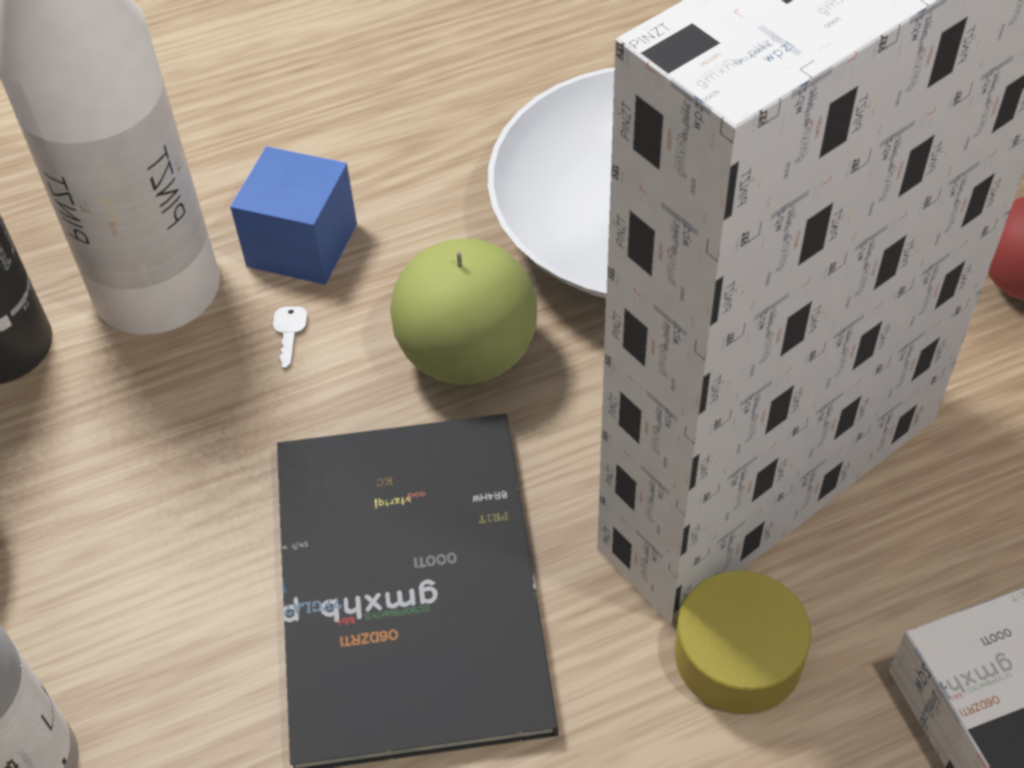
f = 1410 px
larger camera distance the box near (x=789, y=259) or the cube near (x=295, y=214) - The cube.
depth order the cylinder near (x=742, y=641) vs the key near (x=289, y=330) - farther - The key.
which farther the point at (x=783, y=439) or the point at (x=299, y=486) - The point at (x=299, y=486).
